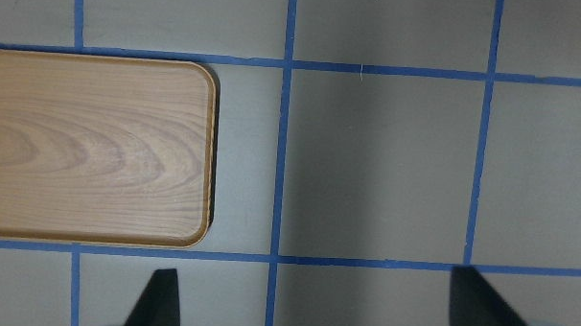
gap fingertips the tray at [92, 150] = 43.1 cm
